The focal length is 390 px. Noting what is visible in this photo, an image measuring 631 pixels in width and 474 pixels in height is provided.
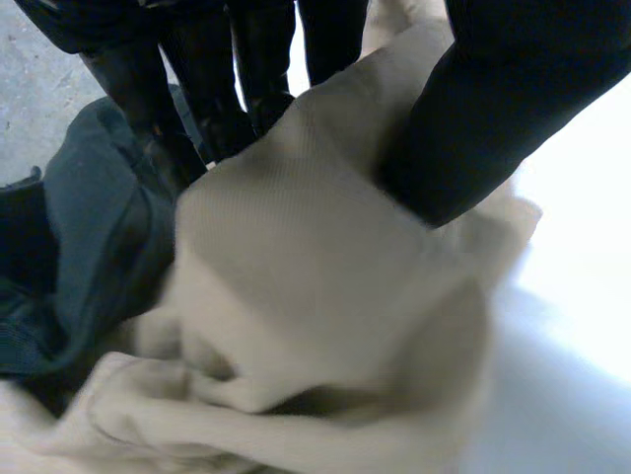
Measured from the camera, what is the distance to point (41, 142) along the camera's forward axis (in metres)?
0.53

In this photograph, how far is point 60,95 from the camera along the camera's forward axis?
1.739 ft

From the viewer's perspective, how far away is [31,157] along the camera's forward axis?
528 mm

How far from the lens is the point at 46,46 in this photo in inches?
20.08

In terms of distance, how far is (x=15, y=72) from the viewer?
1.632ft

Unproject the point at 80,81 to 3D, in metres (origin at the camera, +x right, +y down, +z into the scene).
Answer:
(-0.332, -0.223, 0.539)

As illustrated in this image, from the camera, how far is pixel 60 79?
52.6cm

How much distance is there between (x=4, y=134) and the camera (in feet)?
1.66

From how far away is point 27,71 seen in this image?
0.50 metres

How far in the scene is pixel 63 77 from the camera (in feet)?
1.73
